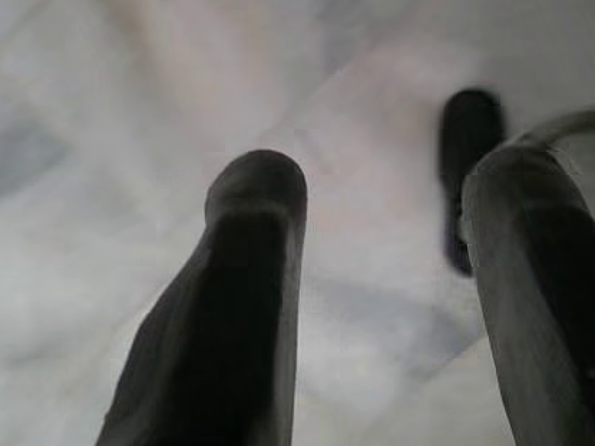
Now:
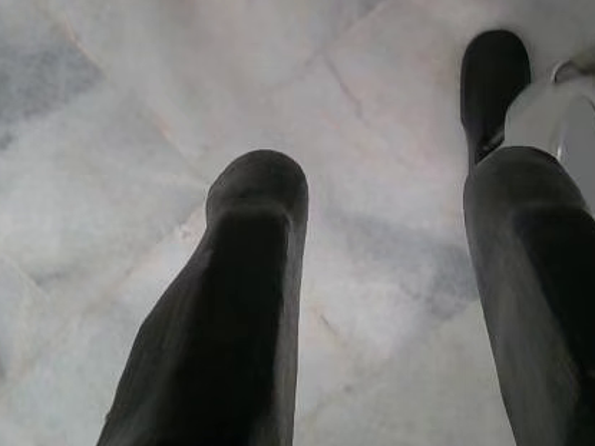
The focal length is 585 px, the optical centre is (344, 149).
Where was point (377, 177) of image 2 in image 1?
[350, 238]
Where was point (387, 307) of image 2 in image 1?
[369, 370]
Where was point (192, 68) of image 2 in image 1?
[161, 139]
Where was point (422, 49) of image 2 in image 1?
[386, 110]
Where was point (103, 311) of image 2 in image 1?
[79, 391]
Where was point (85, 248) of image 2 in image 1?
[58, 327]
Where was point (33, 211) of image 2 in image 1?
[4, 291]
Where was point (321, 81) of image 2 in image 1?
[289, 146]
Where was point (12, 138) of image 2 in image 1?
out of view
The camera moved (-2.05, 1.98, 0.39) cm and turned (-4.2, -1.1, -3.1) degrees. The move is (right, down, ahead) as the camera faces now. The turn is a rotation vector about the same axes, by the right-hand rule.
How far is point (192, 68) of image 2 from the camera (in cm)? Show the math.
Match in image 1: (161, 139)
Lens distortion: small
Corrected for the turn = (161, 139) rotated by (4.2, 1.1, 3.1) degrees = (174, 87)
Disparity in y = 87 - 68 = 19 px
Pixels from centre = 87 - 149 = -62 px
Depth = (focal length * move down - pixels from centre * move ahead) / disparity = (585 * 1.98 - (-62) * 0.39) / 19 = (1158.3 - (-24.18)) / 19 = 1182.48 / 19 = 62.2 cm
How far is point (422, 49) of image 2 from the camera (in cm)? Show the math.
Match in image 1: (386, 110)
Lens distortion: small
Corrected for the turn = (386, 110) rotated by (4.2, 1.1, 3.1) degrees = (401, 69)
Disparity in x = 401 - 422 = -21 px
Pixels from centre = 401 - 344 = 57 px
Depth = (focal length * move right - pixels from centre * move ahead) / disparity = (585 * (-2.05) - 57 * 0.39) / (-21) = (-1199.25 - 22.23) / (-21) = -1221.48 / (-21) = 58.2 cm
